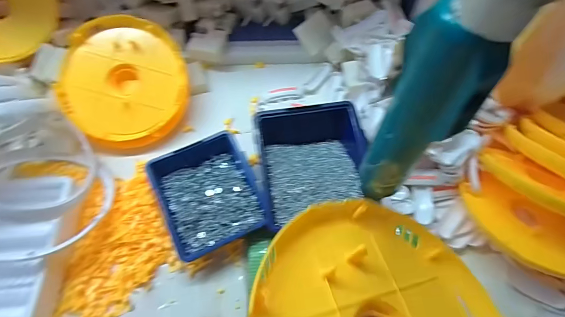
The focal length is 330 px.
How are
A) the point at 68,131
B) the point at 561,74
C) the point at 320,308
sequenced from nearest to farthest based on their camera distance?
the point at 320,308
the point at 561,74
the point at 68,131

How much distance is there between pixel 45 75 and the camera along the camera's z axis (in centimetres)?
52.9

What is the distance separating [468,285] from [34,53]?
0.67 metres

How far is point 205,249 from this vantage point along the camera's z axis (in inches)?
15.48

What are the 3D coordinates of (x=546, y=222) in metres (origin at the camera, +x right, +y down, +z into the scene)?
(0.354, 0.086, 0.438)

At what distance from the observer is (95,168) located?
466mm

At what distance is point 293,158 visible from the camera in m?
0.47

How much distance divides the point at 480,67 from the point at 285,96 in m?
0.43

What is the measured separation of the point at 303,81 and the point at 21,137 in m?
0.45

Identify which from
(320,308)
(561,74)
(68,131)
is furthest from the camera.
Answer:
(68,131)

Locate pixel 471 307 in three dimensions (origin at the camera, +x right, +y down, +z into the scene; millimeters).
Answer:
(141, 111, 243)

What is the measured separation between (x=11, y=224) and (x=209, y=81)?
33.5 cm

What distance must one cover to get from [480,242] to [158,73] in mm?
512

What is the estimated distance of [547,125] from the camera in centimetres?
44.2

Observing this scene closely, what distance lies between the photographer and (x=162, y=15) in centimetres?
58.0

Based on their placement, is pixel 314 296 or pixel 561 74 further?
pixel 561 74

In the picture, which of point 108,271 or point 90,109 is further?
point 90,109

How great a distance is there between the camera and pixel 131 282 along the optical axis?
1.315 feet

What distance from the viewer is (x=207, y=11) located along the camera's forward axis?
0.58m

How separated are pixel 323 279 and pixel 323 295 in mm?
10

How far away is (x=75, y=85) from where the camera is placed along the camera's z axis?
0.49 metres

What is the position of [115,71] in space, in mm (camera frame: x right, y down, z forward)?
(-255, -133, 498)

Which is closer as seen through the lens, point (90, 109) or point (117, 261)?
point (117, 261)
